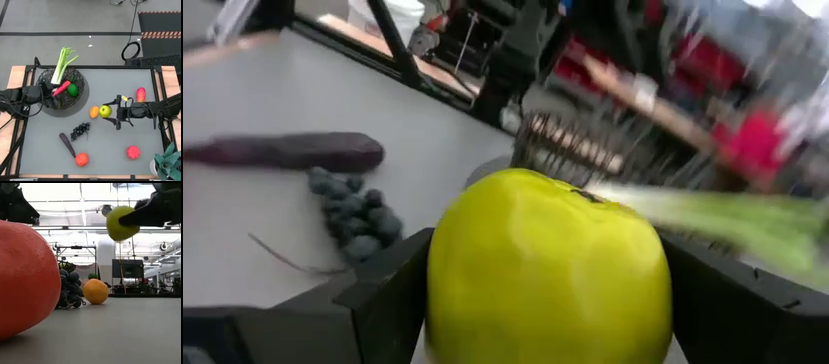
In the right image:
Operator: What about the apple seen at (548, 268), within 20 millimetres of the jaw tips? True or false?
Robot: False
